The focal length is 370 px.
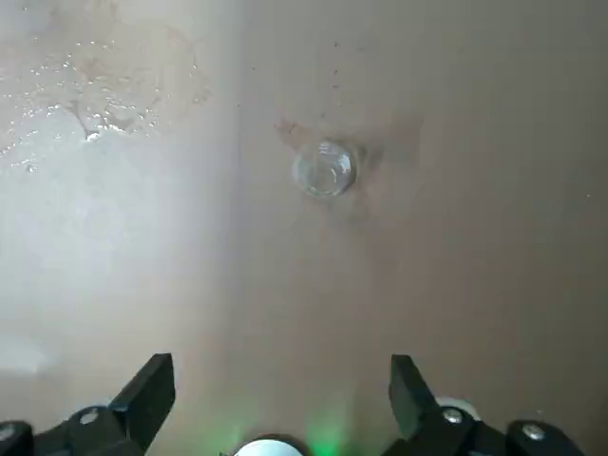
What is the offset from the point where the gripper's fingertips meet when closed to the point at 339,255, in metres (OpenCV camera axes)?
(0.064, -0.014, 0.437)

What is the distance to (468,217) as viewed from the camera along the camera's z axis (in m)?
0.567

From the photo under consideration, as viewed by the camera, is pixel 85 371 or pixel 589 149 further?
pixel 85 371

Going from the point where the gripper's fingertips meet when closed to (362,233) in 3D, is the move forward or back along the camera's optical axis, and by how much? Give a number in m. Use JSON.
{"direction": "forward", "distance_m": 0.426}

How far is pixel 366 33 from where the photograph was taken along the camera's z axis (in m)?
0.511

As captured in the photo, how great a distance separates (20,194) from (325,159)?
498mm

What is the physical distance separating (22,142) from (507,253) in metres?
0.783

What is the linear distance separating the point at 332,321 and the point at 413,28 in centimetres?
46.2

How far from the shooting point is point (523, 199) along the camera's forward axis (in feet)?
1.822

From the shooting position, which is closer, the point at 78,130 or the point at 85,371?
the point at 78,130

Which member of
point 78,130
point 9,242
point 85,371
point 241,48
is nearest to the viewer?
point 241,48

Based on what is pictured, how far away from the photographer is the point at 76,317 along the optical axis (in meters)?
0.645

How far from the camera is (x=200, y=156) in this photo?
0.565 metres

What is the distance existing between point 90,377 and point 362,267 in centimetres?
53.9

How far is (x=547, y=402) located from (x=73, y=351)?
849mm

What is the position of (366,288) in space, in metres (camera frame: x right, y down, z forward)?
(0.100, 0.097, 0.605)

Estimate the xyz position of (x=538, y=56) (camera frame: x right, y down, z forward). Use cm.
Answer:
(32.3, -24.0, 50.6)

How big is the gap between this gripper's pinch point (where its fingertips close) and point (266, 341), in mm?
506

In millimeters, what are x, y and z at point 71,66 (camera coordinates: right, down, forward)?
(-347, -241, 541)

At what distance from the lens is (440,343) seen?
0.622 m

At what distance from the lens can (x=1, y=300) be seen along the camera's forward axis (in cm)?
64.4

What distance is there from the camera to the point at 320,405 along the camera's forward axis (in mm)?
664

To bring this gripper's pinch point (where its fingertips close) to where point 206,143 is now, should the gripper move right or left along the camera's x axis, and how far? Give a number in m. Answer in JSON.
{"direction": "left", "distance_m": 0.142}

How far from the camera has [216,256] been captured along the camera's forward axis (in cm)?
60.4

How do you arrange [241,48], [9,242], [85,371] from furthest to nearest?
[85,371] → [9,242] → [241,48]

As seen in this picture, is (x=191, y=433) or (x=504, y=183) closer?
(x=504, y=183)

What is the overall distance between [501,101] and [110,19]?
22.50 inches
